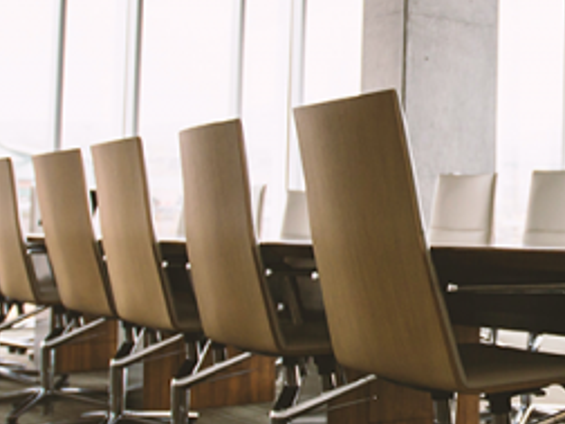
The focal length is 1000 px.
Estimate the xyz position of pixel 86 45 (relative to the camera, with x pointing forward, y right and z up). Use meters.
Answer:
(8.94, -1.40, 1.29)

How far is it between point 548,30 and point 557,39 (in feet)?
0.57

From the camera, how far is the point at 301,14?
9464mm

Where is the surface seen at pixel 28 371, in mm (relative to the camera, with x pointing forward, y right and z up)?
(6008, -1259, -866)

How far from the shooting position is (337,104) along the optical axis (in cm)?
203

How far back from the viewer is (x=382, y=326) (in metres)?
2.08

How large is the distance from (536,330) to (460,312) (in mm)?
390

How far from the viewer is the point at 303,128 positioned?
7.19 feet

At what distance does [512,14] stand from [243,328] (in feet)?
22.7

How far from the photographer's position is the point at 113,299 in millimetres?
3715

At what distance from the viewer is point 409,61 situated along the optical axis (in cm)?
873

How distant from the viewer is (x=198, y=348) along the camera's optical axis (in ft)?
11.6

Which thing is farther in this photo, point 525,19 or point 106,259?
point 525,19

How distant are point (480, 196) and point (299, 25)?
4.80 metres

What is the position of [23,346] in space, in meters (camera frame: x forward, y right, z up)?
(5.82, -1.24, -0.71)

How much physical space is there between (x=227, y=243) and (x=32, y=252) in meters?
2.43

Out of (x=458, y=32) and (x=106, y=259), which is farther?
(x=458, y=32)

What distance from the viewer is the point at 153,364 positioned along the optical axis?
16.6 ft

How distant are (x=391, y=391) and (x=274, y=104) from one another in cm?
601

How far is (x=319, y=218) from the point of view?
88.0 inches
